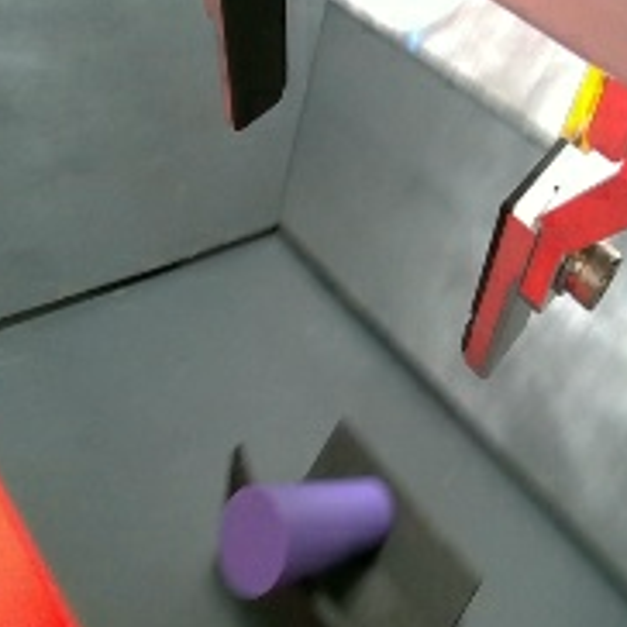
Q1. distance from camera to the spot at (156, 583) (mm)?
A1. 313 mm.

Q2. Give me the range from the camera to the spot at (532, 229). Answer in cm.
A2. 13.9 cm.

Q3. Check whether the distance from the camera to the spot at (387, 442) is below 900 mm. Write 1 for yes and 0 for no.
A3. 1

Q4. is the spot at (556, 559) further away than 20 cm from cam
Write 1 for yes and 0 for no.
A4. 1

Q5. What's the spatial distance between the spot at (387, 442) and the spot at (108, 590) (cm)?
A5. 21.7 cm.

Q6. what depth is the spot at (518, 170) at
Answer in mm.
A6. 494 mm.

